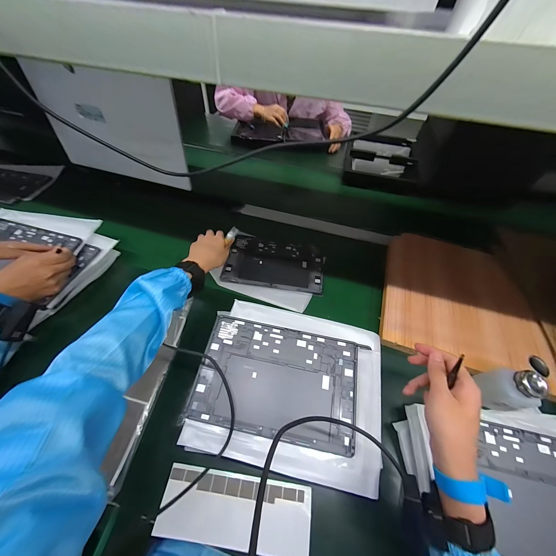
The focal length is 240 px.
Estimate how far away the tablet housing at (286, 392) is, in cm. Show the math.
Opposite edges: (196, 375), (356, 410)
Physical size ~ 26.8 cm
Apparent size = sqrt((356 - 196)**2 + (410 - 375)**2) = 164 px
Depth = focal length * physical size / apparent size = 240 * 26.8 / 164 = 39.2 cm
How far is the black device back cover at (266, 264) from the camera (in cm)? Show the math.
Opposite edges: (222, 267), (323, 280)
Physical size ~ 27.1 cm
Apparent size = sqrt((323 - 222)**2 + (280 - 267)**2) = 102 px
Depth = focal length * physical size / apparent size = 240 * 27.1 / 102 = 63.8 cm
